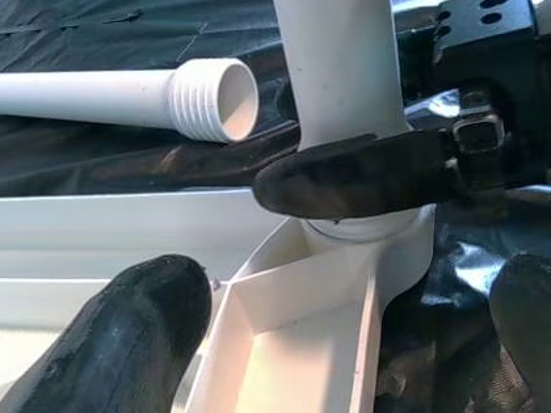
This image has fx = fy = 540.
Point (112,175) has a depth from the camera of 312 mm.
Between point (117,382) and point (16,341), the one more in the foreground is point (117,382).
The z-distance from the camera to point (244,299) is 189 mm.
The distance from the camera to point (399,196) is 161 mm.
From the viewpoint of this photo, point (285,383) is 180 mm away.
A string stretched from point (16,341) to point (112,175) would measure 116 mm.
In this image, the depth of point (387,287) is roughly 200 mm.
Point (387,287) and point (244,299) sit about 54 mm from each other.
